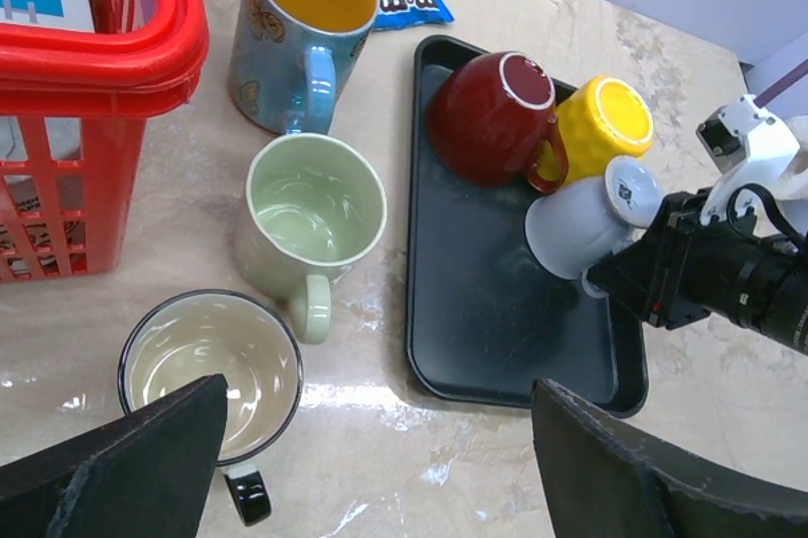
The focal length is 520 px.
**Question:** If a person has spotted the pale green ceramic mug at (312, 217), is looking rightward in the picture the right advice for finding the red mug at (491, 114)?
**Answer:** yes

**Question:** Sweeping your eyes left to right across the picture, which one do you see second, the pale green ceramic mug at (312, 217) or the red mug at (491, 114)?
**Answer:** the red mug

